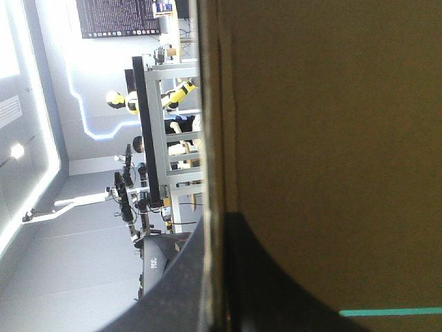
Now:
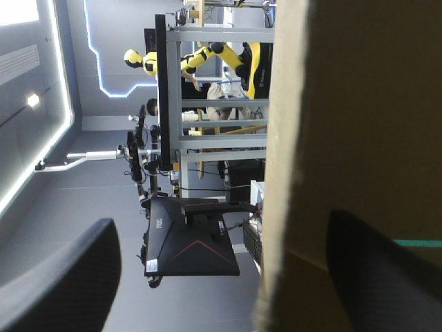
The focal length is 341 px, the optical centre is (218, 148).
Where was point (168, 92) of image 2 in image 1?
[152, 129]
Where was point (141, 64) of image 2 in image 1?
[123, 104]
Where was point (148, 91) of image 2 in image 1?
[133, 130]
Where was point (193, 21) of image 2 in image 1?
[171, 58]
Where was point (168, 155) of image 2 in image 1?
[158, 191]
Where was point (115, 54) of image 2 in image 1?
[98, 97]
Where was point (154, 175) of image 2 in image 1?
[145, 213]
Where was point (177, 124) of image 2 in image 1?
[163, 159]
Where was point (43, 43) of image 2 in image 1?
[25, 94]
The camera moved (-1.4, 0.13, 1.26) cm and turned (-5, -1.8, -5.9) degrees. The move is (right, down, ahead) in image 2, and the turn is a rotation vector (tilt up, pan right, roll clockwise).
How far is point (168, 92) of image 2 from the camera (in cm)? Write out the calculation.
Same point in image 1: (152, 129)
Lens distortion: small
Without the rotation = (152, 129) rotated by (5, 1.8, 5.9) degrees = (166, 93)
Shift in x = 166 - 168 = -2 px, too small to triangulate
Depth: about 180.5 cm
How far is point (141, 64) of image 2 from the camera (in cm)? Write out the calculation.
Same point in image 1: (123, 104)
Lens distortion: small
Without the rotation = (123, 104) rotated by (5, 1.8, 5.9) degrees = (140, 65)
Shift in x = 140 - 141 = -1 px, too small to triangulate
Depth: about 356.6 cm
